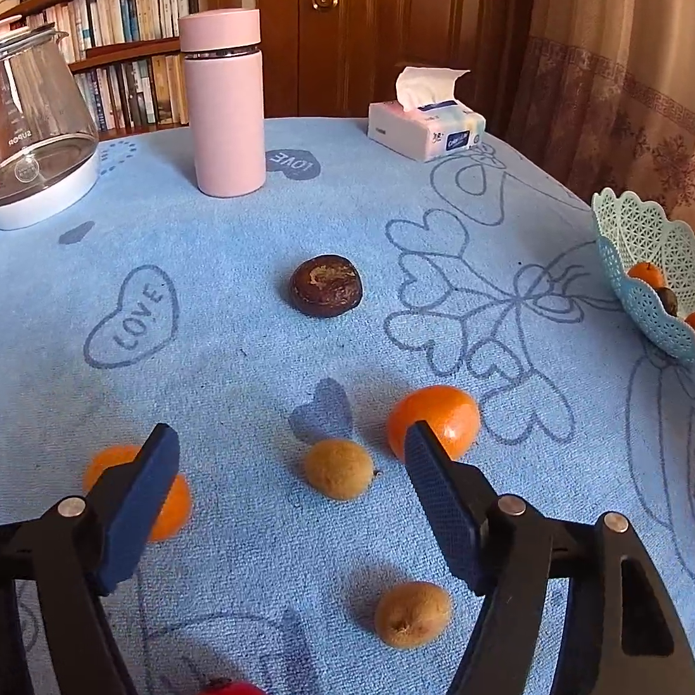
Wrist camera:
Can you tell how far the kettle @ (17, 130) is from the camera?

Somewhere near 25.4 cm.

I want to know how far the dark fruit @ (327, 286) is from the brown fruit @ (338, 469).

Somewhere around 10.5 cm.

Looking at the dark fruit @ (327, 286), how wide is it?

About 4.1 cm.

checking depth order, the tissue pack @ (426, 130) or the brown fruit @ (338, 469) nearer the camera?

That would be the brown fruit.

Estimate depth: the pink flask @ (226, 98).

It's 26.0 cm away.

